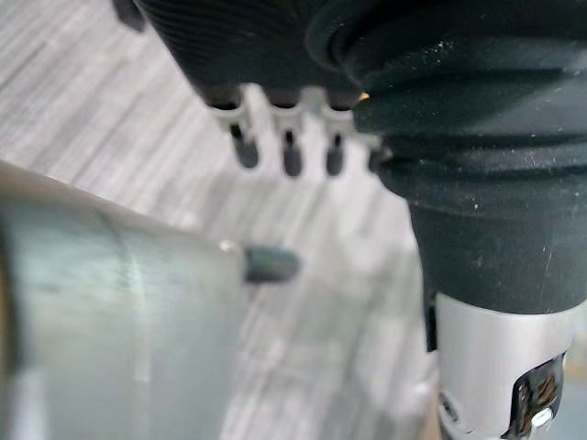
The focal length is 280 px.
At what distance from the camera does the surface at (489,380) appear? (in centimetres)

6.8 cm.

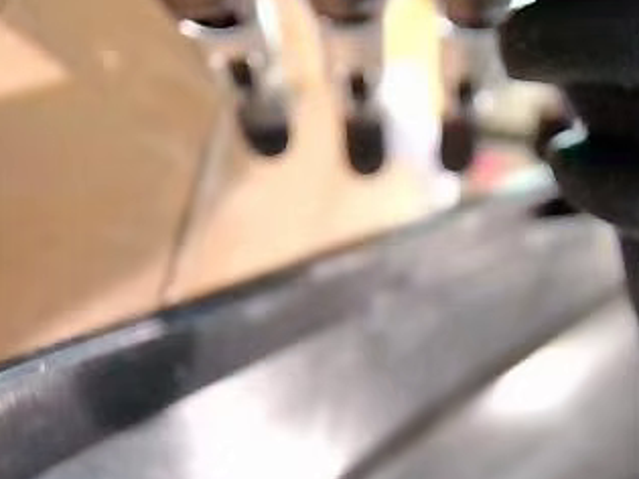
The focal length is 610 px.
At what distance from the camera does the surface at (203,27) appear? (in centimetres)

14.8 cm.

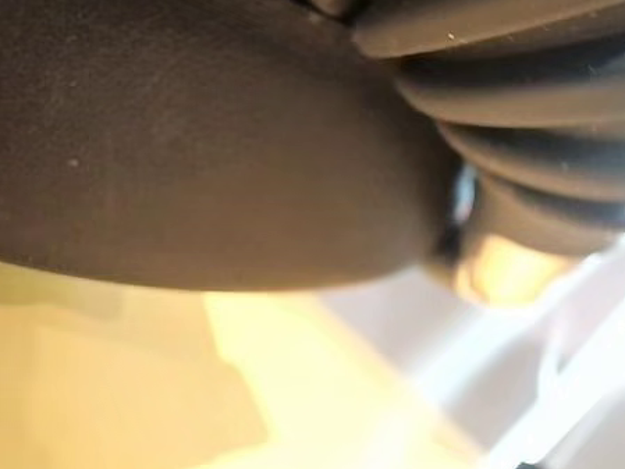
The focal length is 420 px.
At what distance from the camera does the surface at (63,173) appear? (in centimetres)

7.1 cm.

